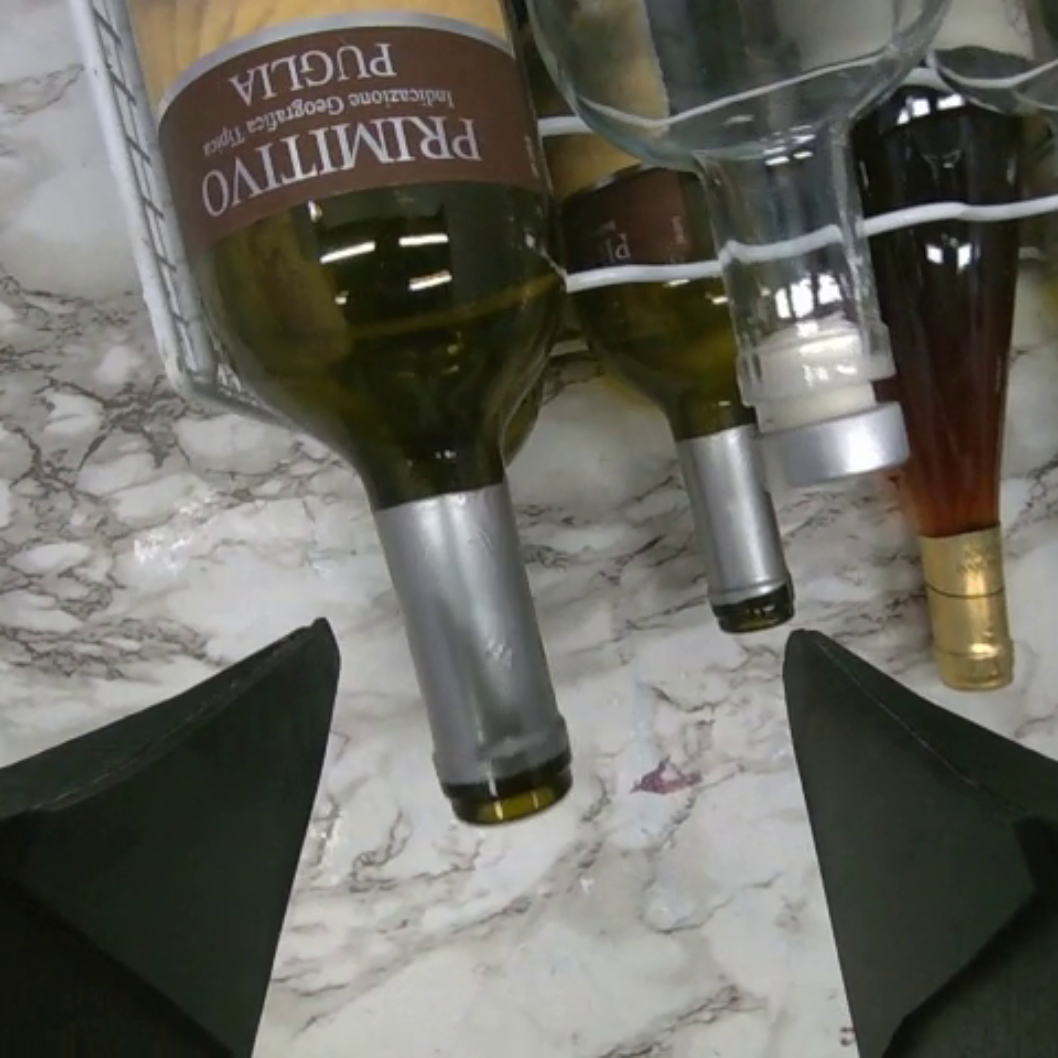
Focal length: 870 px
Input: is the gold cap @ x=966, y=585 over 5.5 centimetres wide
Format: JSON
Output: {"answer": false}
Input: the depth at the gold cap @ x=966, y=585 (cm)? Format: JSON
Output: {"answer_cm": 31.7}
